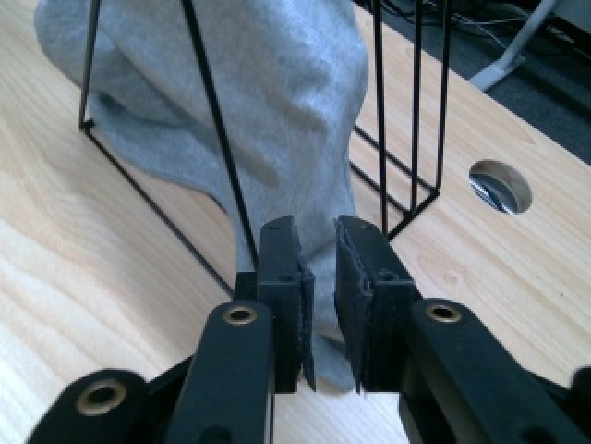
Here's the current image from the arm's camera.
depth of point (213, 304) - 0.219 m
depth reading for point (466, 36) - 1.600 m
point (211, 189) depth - 0.251 m
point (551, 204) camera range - 0.308 m
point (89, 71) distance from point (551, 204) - 0.328 m
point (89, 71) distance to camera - 0.217 m
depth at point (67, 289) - 0.208 m
